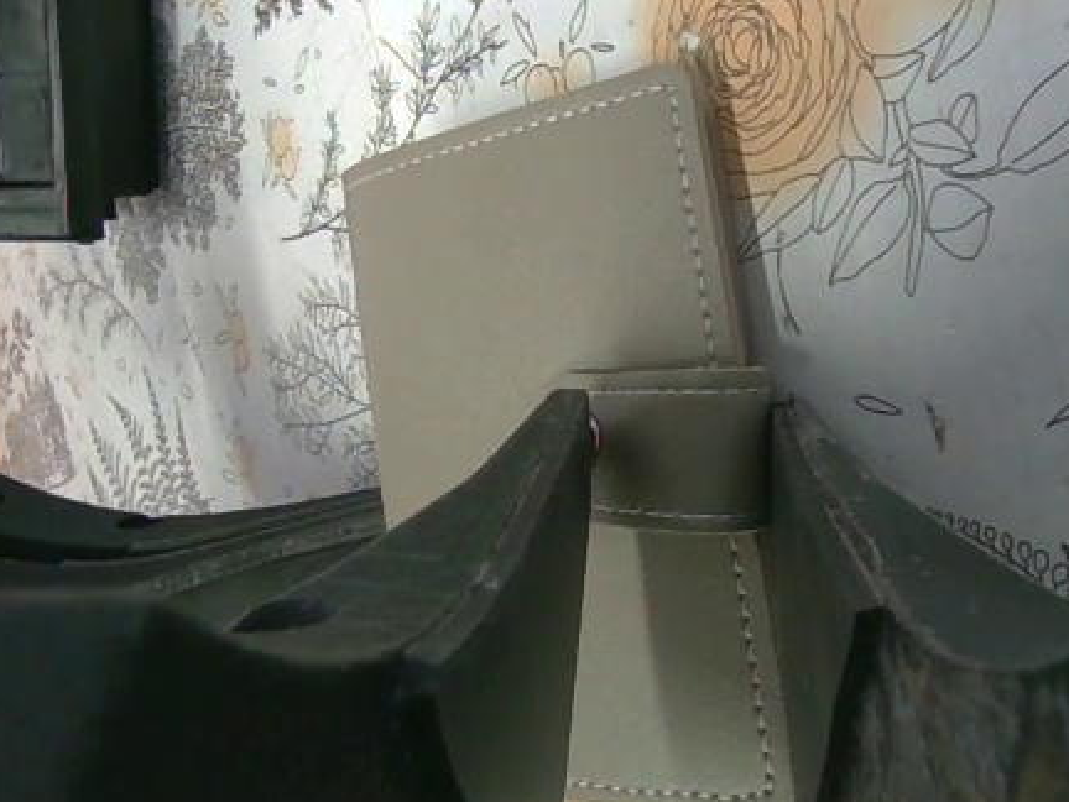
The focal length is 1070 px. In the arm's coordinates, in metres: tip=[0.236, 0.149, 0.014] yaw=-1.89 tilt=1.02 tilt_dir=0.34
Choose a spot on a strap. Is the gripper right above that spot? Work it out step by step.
Strap: pixel (681, 471)
Where the gripper would land: (682, 420)
Gap right in the picture ≈ 0.004 m
Gap up in the picture ≈ -0.005 m
Picture right, in the arm's axes = (cos(yaw), sin(yaw)) = (cos(-1.89), sin(-1.89)) = (-0.314, -0.949)
Picture up, in the arm's axes = (-sin(yaw), cos(yaw)) = (0.949, -0.314)
Move = gap right * picture right + gap up * picture up = 0.004 * (-0.314, -0.949) + (-0.005) * (0.949, -0.314) = (-0.006, -0.002) m
Goal = tip + move = (0.236, 0.149) + (-0.006, -0.002) = (0.230, 0.147) m
Length of the move = sqrt((-0.006)^2 + (-0.002)^2) = 0.006 m
Lined up (within 0.02 m)? 0.006 < 0.02, so yes
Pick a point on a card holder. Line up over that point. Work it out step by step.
Card holder: pixel (533, 253)
Where the gripper would land: (682, 420)
Gap right in the picture ≈ -0.033 m
Gap up in the picture ≈ 0.022 m
Picture right, in the arm's axes = (cos(yaw), sin(yaw)) = (cos(-1.89), sin(-1.89)) = (-0.314, -0.949)
Picture up, in the arm's axes = (-sin(yaw), cos(yaw)) = (0.949, -0.314)
Move = gap right * picture right + gap up * picture up = -0.033 * (-0.314, -0.949) + 0.022 * (0.949, -0.314) = (0.031, 0.024) m
Goal = tip + move = (0.236, 0.149) + (0.031, 0.024) = (0.267, 0.173) m
Length of the move = sqrt(0.031^2 + 0.024^2) = 0.039 m
Already lined up (within 0.02 m)? 0.039 >= 0.02, so no
